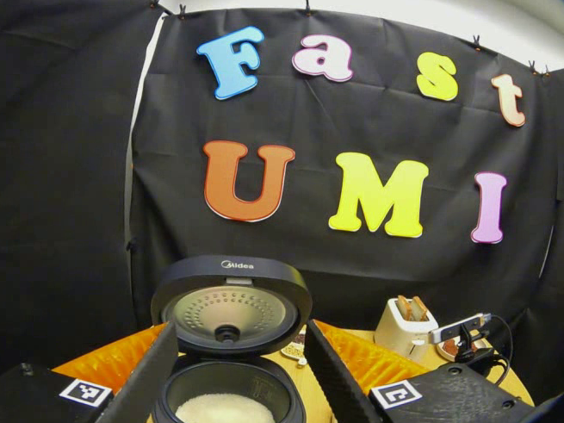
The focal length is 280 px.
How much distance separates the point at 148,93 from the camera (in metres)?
0.91

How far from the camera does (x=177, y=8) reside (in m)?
0.88

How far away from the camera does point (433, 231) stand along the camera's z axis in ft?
2.87

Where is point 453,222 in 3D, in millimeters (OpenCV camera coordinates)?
(627, 48, 861)

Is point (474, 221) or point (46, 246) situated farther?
point (474, 221)

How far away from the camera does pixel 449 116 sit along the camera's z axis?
0.85m

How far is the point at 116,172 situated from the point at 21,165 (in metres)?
0.37

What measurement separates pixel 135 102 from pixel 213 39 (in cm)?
43.9

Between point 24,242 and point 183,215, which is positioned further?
point 183,215

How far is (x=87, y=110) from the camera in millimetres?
675

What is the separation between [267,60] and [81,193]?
855 mm

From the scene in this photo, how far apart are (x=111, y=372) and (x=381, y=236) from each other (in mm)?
897

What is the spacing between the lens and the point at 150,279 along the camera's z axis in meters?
0.96

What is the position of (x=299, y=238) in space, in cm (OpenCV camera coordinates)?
(5.8, 10.0, 89.9)

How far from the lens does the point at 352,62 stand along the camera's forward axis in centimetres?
87.0

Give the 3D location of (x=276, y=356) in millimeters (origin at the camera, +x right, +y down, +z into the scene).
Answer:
(-3, 422, 617)

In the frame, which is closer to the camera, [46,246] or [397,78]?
[46,246]

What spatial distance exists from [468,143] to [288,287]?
3.163 ft

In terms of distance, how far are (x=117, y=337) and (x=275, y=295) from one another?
3.108ft

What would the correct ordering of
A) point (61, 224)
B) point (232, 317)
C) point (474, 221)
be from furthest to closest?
point (474, 221) → point (61, 224) → point (232, 317)

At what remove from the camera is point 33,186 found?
546 millimetres

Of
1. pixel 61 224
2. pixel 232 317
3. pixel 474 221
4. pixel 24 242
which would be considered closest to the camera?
pixel 232 317

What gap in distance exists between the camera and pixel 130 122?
33.60 inches
